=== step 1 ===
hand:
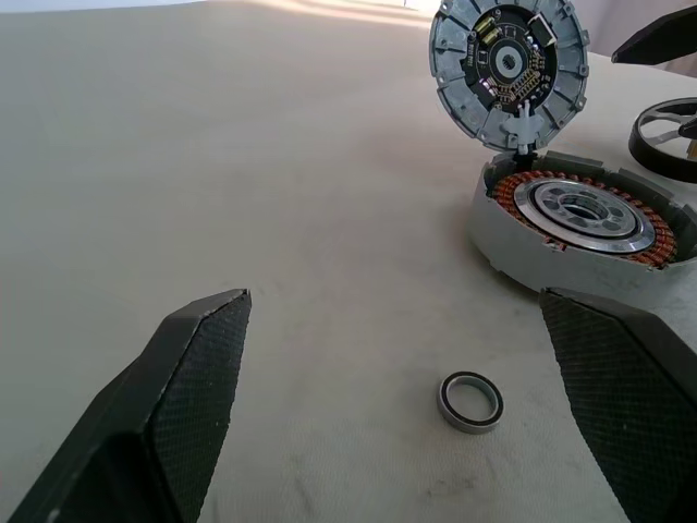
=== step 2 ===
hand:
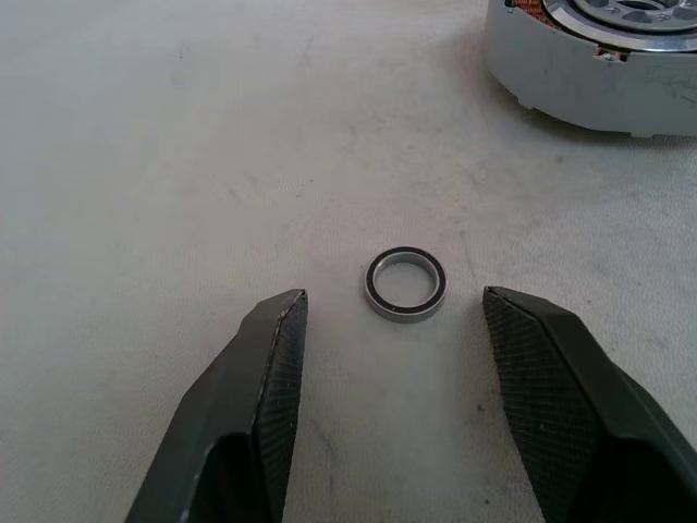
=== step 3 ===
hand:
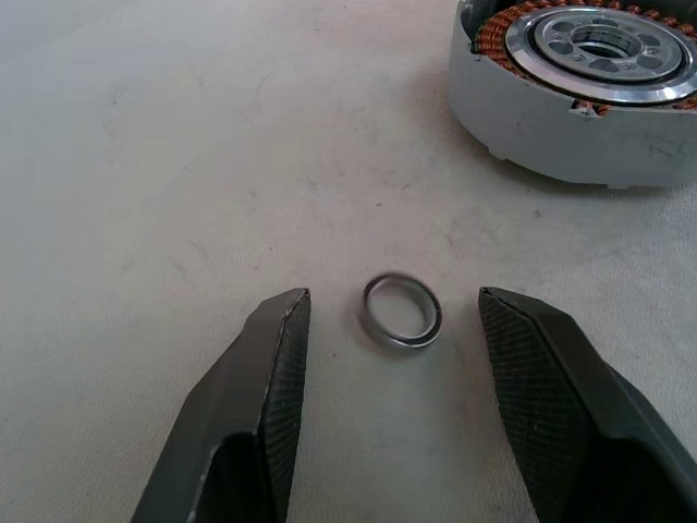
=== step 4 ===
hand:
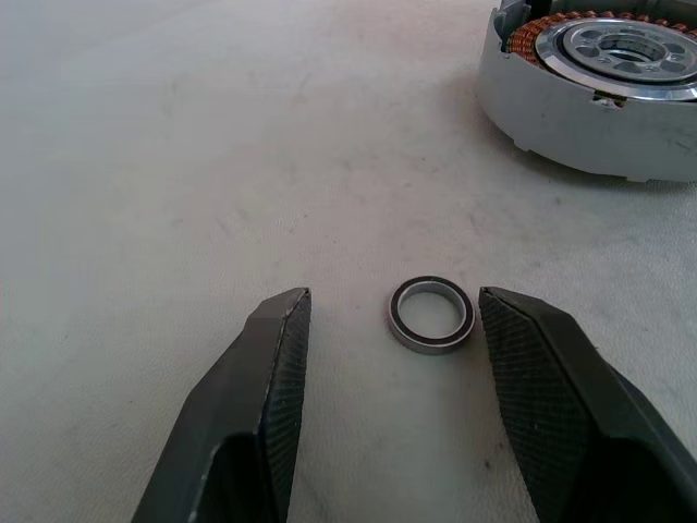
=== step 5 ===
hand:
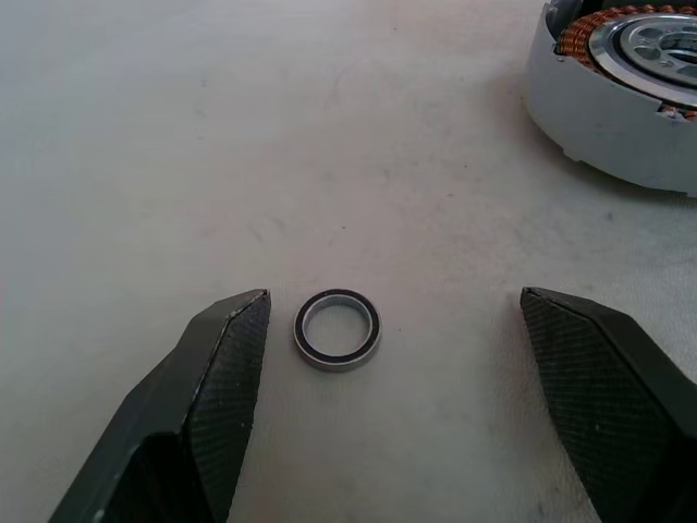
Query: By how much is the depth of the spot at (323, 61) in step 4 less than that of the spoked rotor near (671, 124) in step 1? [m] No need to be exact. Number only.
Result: 0.12
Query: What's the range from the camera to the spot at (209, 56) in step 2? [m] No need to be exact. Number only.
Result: 0.18
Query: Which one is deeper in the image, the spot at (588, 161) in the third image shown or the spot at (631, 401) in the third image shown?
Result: spot at (588, 161) in the third image shown
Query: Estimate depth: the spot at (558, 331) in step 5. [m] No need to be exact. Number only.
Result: 0.09
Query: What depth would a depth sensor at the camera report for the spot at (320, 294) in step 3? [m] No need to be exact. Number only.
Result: 0.11
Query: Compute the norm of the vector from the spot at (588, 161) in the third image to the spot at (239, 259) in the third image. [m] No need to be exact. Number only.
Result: 0.10
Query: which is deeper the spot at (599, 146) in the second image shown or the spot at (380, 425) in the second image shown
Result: spot at (599, 146) in the second image shown
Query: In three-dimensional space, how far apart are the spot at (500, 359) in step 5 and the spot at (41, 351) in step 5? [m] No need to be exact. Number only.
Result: 0.11
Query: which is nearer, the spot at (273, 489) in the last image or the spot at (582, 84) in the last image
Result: spot at (273, 489) in the last image
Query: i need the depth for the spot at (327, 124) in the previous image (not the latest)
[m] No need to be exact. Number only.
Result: 0.16
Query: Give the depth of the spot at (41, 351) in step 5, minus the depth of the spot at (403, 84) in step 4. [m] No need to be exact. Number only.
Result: -0.07
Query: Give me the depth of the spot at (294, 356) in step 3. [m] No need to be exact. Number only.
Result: 0.09
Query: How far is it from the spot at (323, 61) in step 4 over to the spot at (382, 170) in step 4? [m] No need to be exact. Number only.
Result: 0.08
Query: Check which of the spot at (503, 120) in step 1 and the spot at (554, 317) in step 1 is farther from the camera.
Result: spot at (503, 120) in step 1
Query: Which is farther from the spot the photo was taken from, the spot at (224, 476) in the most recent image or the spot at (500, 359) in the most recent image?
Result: spot at (500, 359) in the most recent image
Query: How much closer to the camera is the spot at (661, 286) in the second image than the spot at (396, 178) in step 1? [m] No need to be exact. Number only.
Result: 0.14
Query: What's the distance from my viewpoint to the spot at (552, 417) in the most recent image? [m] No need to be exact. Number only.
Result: 0.09
